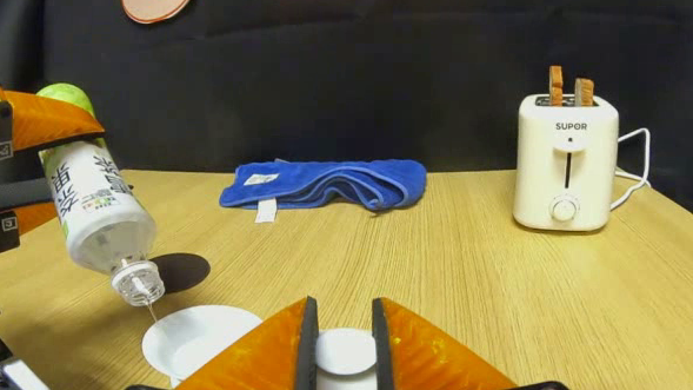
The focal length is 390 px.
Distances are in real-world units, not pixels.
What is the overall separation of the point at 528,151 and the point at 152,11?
2.564 ft

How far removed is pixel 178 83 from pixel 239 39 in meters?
0.184

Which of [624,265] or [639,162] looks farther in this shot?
[639,162]

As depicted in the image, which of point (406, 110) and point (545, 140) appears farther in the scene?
point (406, 110)

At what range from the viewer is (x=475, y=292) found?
328 millimetres

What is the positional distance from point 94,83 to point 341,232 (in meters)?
0.769

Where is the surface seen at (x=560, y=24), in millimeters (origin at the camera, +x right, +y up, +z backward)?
(336, 282, -453)

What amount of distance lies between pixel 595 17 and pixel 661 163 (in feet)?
1.011

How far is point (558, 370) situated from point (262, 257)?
34.3cm

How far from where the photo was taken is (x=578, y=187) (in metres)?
0.361

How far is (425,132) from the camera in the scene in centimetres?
62.3

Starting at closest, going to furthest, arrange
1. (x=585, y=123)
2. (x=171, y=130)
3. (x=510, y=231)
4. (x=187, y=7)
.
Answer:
(x=585, y=123)
(x=510, y=231)
(x=187, y=7)
(x=171, y=130)

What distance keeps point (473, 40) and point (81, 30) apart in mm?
928

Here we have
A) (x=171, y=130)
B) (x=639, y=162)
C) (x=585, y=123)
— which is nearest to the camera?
(x=585, y=123)

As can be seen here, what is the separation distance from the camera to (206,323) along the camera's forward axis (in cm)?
26.2

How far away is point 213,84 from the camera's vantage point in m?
0.680

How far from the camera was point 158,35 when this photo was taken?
2.162 ft

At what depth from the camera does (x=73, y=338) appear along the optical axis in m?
0.265

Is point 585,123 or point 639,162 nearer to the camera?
point 585,123

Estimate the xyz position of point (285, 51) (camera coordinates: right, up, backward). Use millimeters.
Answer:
(-109, 286, -614)

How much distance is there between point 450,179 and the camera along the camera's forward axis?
0.632 meters

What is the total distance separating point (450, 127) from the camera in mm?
607

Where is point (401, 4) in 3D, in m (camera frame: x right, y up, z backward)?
(0.091, 0.339, -0.519)
